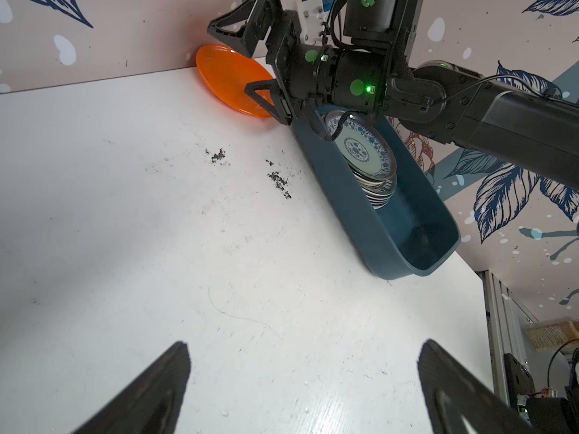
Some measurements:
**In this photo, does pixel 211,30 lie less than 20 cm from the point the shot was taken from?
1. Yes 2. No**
2

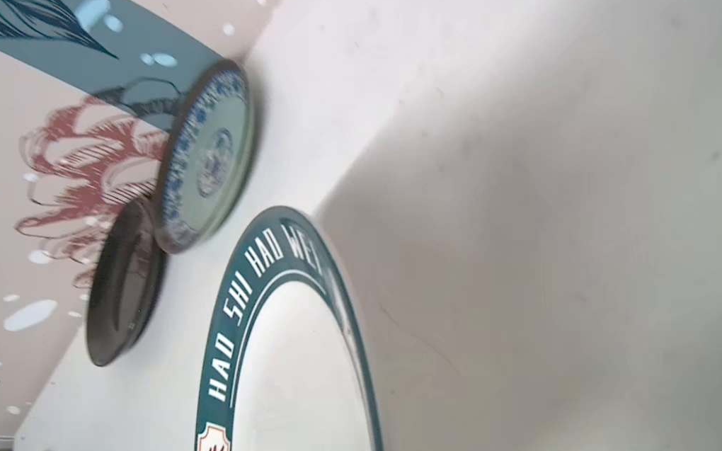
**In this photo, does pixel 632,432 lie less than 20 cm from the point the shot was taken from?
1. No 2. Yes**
2

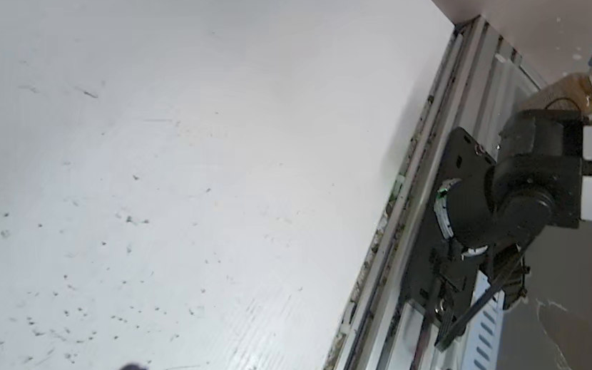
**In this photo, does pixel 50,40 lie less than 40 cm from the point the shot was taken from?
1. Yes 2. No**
1

